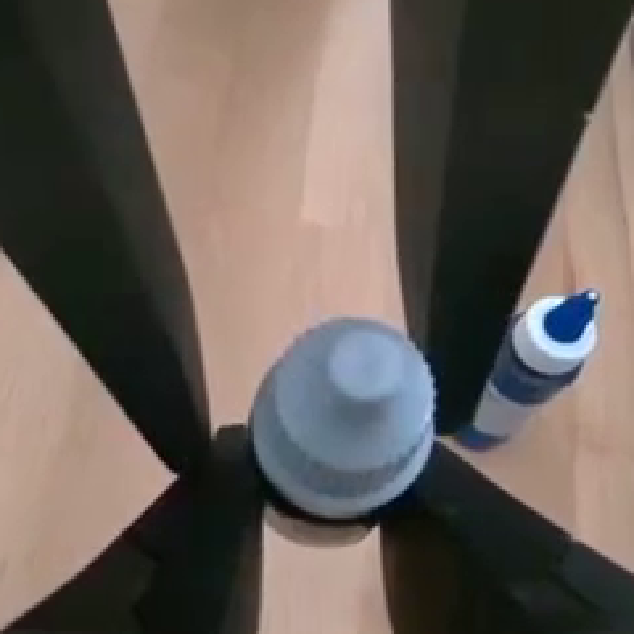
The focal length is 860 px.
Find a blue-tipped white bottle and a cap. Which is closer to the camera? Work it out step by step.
Blue-tipped white bottle: pixel (542, 355), depth ≈ 31.8 cm
Cap: pixel (344, 402), depth ≈ 7.4 cm
Compare the depths: 7.4 < 31.8
Closer to the camera: cap
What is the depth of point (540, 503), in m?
0.388
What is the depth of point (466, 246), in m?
0.075
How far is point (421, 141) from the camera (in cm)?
7.7
